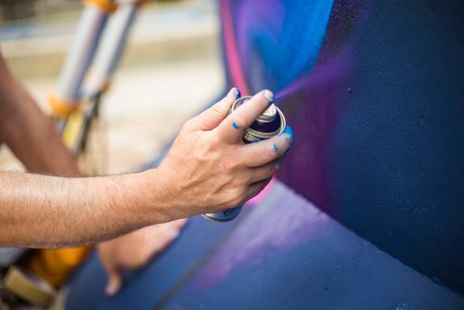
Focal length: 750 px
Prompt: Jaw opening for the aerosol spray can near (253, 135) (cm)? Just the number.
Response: 7.2

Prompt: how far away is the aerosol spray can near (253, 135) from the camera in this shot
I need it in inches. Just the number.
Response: 39.5

